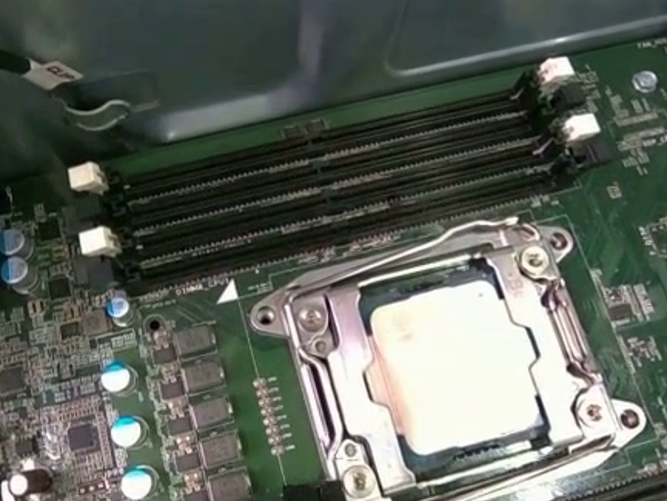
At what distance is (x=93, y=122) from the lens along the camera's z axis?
17.2cm

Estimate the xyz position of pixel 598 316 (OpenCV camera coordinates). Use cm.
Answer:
(8.0, 2.0, 19.2)

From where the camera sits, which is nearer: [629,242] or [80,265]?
[80,265]

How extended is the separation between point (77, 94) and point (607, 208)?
6.50 inches

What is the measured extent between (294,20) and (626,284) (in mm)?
127

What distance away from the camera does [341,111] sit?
0.667 ft

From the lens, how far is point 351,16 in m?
0.17

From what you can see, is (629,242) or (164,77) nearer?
(164,77)

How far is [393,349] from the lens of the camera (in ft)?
0.57

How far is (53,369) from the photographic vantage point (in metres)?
0.17

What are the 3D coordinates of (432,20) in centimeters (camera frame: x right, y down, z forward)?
(2.8, -6.6, 18.1)

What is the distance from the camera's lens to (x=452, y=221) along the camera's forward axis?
195 millimetres

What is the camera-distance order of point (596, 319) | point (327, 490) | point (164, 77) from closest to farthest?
point (327, 490), point (164, 77), point (596, 319)

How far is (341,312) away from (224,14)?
86 mm

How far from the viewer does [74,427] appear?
16.3 centimetres

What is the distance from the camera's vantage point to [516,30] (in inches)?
7.86

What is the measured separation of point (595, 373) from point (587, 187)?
2.42 inches

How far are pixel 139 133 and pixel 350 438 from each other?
0.11m

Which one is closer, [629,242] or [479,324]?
[479,324]

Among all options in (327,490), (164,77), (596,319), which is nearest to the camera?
(327,490)

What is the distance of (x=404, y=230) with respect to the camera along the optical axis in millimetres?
192

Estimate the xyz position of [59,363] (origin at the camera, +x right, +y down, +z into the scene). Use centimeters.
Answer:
(-7.9, 3.2, 16.9)

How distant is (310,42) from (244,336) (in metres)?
0.09
